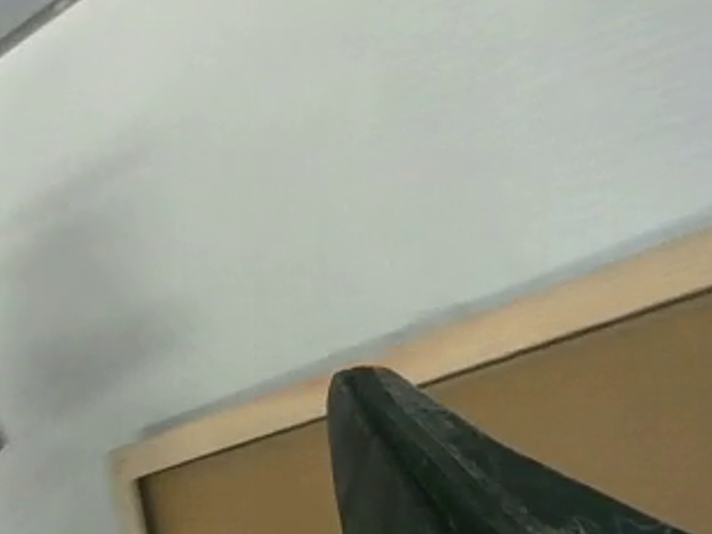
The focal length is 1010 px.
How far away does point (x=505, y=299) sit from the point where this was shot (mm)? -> 352mm
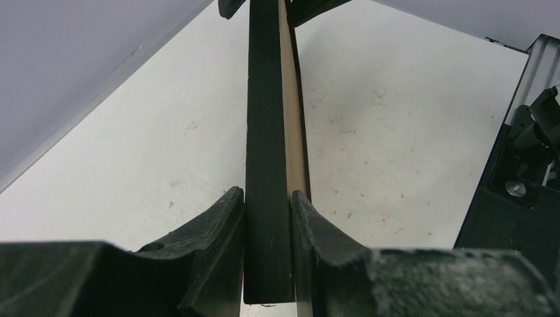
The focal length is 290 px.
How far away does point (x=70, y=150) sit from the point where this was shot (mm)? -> 549mm
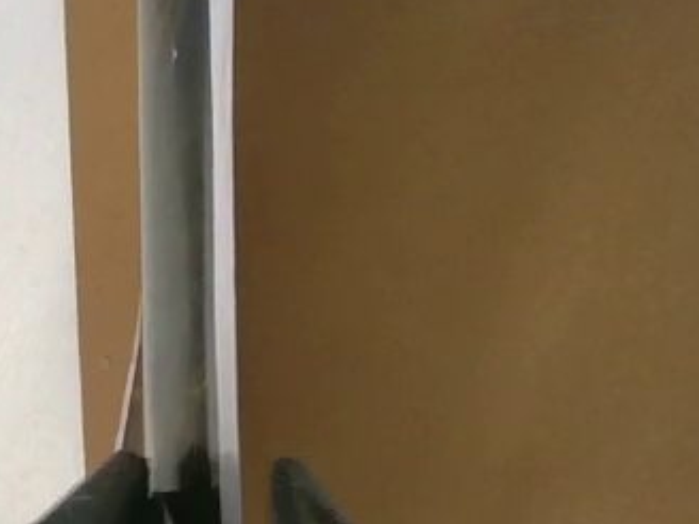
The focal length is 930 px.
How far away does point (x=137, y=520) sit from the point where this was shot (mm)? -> 107mm
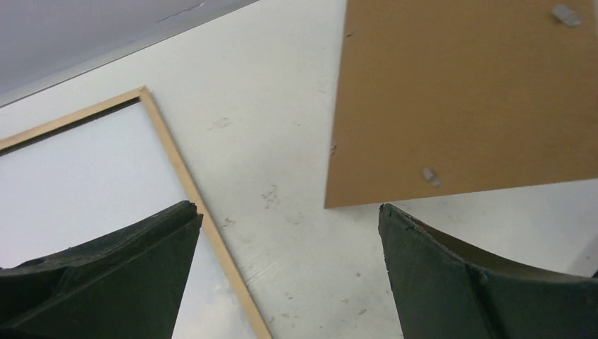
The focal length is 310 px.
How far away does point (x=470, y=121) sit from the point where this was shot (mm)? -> 269mm
